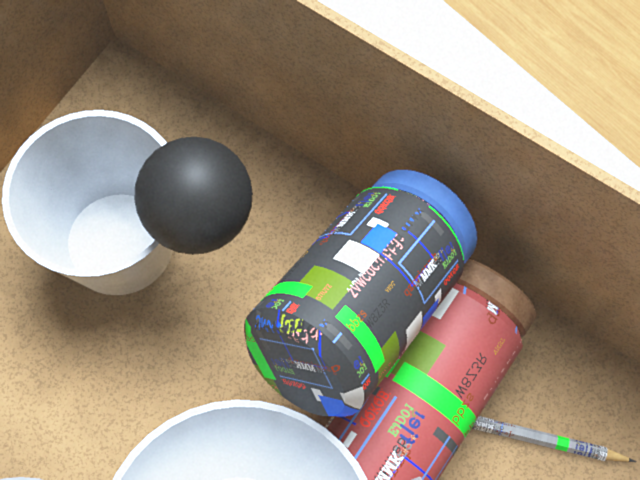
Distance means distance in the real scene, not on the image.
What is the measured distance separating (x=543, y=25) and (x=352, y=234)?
983mm

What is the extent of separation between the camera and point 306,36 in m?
0.492

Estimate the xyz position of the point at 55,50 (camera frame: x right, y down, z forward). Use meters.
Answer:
(-0.152, -0.109, 0.594)

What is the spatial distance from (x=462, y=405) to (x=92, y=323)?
0.217 metres

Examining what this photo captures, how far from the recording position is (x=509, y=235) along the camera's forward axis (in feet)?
1.786

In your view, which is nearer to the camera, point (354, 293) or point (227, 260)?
point (354, 293)

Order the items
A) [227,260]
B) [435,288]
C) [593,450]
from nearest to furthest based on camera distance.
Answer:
1. [435,288]
2. [593,450]
3. [227,260]

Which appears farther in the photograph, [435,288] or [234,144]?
[234,144]

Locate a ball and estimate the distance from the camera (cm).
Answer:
[193,195], 47.1 cm

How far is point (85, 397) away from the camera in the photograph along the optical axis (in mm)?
575

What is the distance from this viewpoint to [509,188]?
0.498 metres

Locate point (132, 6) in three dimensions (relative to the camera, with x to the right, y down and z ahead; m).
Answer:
(-0.107, -0.133, 0.590)

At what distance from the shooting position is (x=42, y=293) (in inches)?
23.37

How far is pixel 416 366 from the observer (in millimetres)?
513

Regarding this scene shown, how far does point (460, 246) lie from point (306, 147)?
150 millimetres

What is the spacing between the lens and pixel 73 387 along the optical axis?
576 mm

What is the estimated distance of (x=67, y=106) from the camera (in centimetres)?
63.2

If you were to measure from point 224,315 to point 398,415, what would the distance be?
0.134 metres
